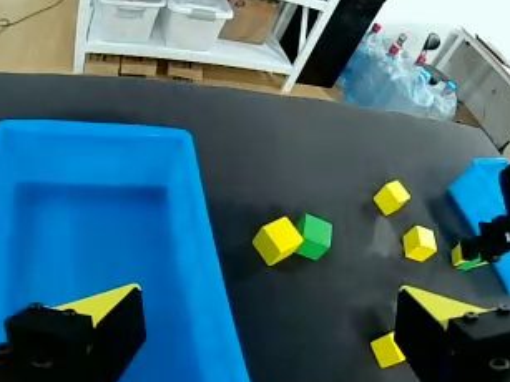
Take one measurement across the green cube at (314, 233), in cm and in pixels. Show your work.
Physical size ~ 4.3 cm
Edges: (314, 216), (314, 259)
Size in the image = 259 - 216 = 43 px
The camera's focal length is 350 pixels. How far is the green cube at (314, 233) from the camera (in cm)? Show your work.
Distance from the camera = focal length * physical size / size in the image = 350 * 4.3 / 43 = 35.0 cm
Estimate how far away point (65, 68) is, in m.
1.335
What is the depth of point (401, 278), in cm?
37.3
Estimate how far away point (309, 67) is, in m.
1.953
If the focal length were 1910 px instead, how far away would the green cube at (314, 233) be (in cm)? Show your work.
Distance from the camera = focal length * physical size / size in the image = 1910 * 4.3 / 43 = 191.0 cm
